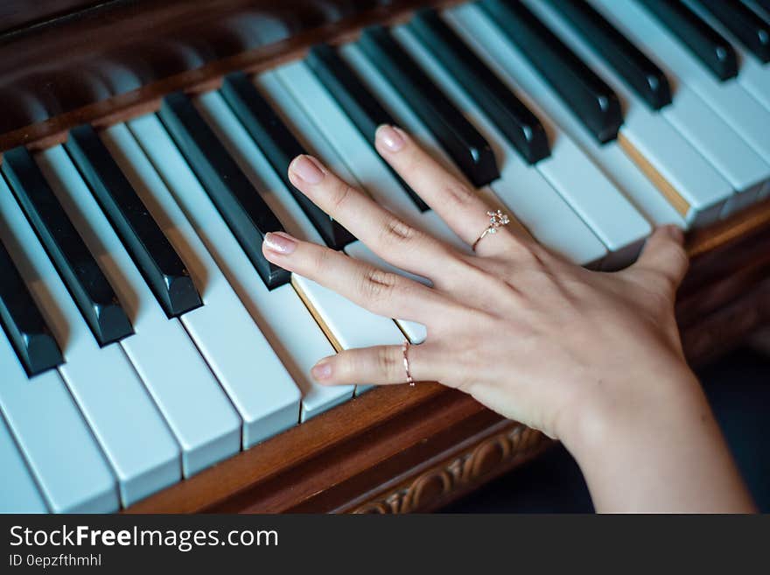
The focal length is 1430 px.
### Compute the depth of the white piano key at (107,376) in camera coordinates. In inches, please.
20.6

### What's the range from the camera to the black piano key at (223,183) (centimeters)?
57.2

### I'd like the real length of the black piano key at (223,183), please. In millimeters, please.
88

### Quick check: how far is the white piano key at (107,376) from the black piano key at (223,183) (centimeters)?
9.6

